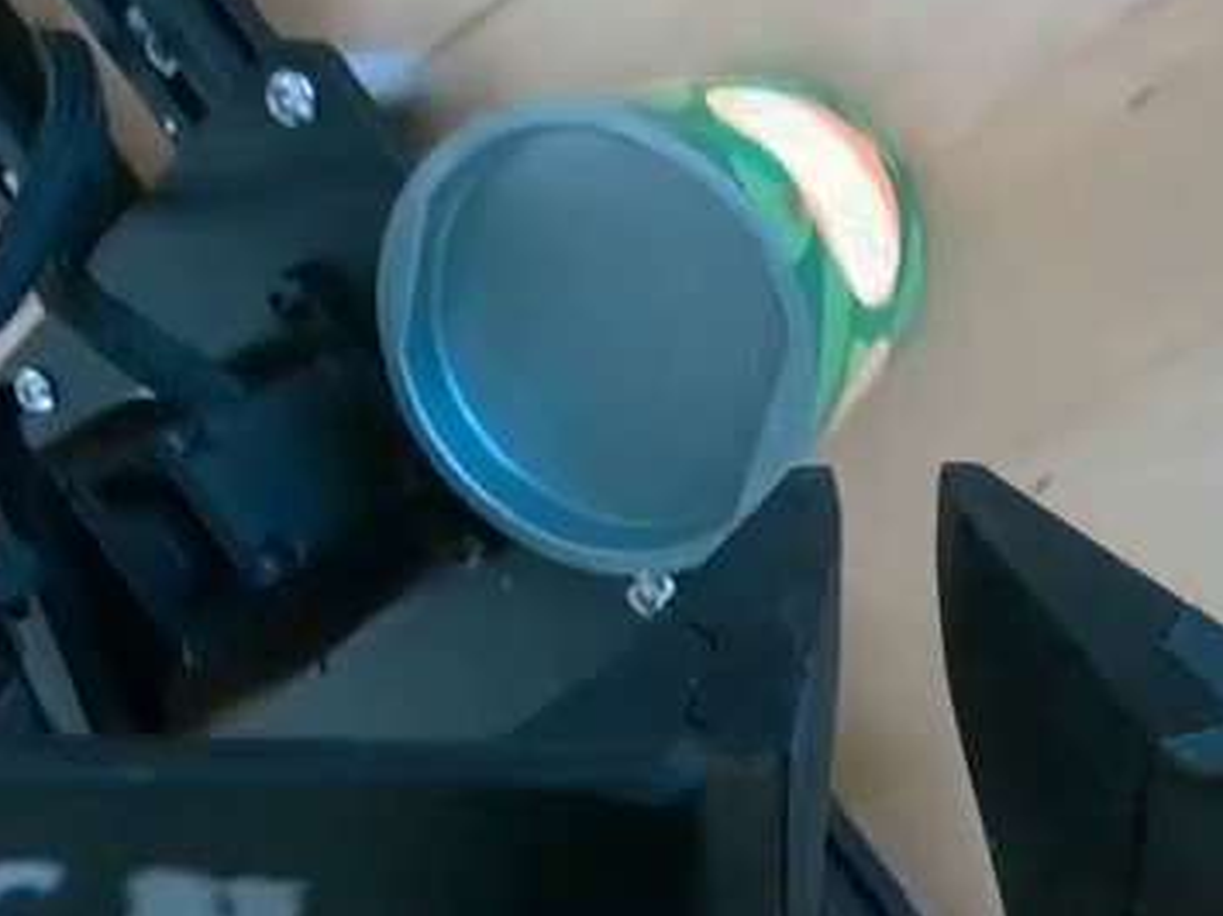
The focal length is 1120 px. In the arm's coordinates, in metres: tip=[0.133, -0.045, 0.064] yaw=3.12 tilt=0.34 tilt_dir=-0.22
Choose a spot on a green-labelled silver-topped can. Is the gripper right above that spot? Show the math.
Green-labelled silver-topped can: at (659, 335)
Spot straight below the gripper: (1002, 298)
Error right in the image ~ -0.039 m
Error up in the image ~ 0.003 m
Image right, in the arm's axes = (cos(yaw), sin(yaw)) = (cos(3.12), sin(3.12)) = (-1.000, 0.022)
Image up, in the arm's axes = (-sin(yaw), cos(yaw)) = (-0.022, -1.000)
Move = error right * image right + error up * image up = -0.039 * (-1.000, 0.022) + 0.003 * (-0.022, -1.000) = (0.039, -0.004) m
New position = tip + move = (0.133, -0.045) + (0.039, -0.004) = (0.172, -0.049) m
Distance to move = sqrt(0.039**2 + (-0.004)**2) = 0.039 m
Lined up (within 0.02 m)? 0.039 >= 0.02, so no
